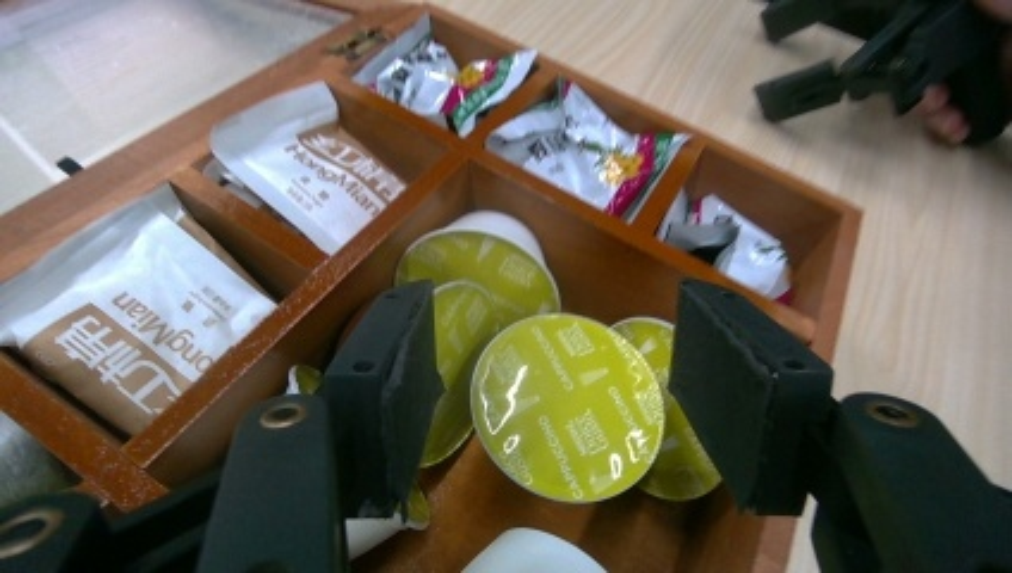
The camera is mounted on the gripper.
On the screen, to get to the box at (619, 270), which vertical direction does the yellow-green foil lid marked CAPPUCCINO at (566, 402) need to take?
Up.
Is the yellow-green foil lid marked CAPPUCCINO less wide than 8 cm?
Yes.
